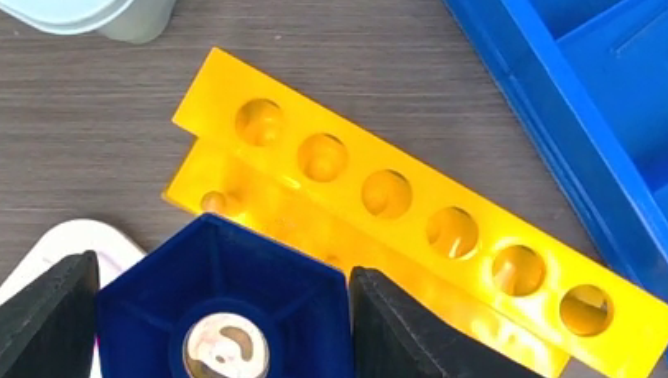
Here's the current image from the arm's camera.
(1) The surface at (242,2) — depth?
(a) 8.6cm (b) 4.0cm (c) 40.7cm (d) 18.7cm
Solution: (c)
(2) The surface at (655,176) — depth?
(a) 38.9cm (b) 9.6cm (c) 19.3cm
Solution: (a)
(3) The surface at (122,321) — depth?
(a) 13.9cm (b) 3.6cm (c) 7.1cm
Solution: (a)
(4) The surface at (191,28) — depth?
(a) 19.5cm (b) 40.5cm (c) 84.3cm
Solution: (b)
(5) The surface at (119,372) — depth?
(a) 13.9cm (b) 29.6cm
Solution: (a)
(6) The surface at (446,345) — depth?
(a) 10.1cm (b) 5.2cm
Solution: (a)
